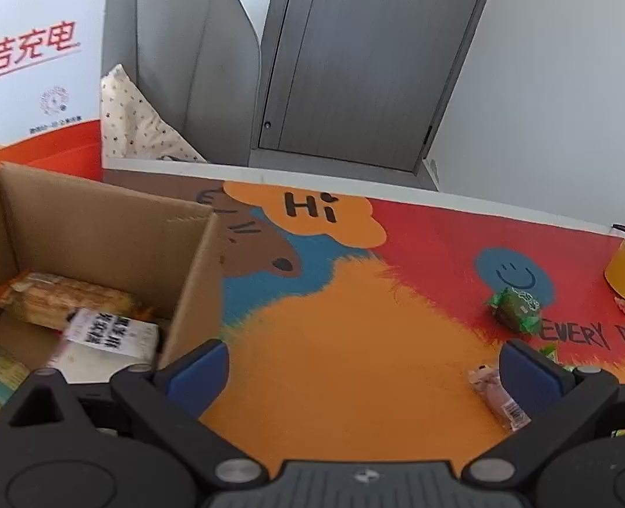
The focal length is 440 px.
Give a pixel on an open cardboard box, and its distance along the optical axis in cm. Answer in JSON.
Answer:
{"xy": [97, 224], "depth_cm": 23.1}

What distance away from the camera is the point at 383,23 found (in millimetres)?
1604

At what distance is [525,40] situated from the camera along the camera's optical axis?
1256 mm

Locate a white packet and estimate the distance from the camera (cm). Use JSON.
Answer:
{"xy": [109, 337], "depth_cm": 19.9}

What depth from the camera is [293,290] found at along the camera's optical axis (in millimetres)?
336

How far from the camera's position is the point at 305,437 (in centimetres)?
24.4

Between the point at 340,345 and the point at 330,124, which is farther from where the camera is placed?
the point at 330,124

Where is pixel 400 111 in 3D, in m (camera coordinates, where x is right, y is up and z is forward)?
(0.395, 0.654, 1.882)

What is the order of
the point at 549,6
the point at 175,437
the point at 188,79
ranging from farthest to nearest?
the point at 549,6 > the point at 188,79 > the point at 175,437

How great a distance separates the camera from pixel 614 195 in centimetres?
86.4

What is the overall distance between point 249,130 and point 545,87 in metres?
0.955

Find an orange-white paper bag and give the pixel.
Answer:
[4, 43]

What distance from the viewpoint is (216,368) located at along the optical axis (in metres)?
0.128

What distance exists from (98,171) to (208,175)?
4.67 inches

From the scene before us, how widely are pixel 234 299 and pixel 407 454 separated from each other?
6.42 inches

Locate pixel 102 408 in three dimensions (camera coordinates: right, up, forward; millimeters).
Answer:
(-50, -36, 88)

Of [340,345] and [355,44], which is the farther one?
[355,44]

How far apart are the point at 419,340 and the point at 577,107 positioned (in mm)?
1062

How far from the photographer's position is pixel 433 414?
0.888 feet

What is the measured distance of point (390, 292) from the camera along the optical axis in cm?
35.5
